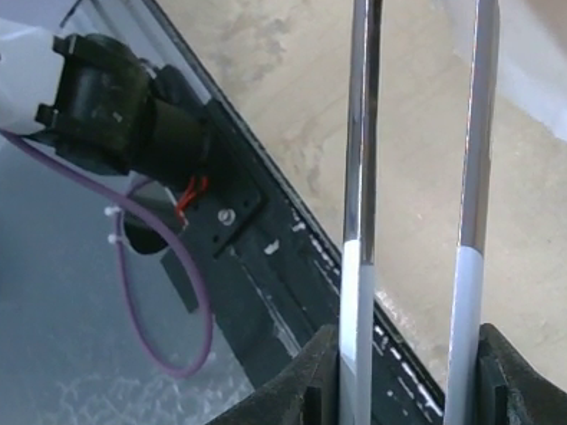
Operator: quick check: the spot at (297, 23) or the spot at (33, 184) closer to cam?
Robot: spot at (297, 23)
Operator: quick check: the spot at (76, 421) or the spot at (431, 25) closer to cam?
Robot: spot at (431, 25)
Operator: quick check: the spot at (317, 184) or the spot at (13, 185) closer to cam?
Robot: spot at (317, 184)
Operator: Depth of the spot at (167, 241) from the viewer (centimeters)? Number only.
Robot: 57.3
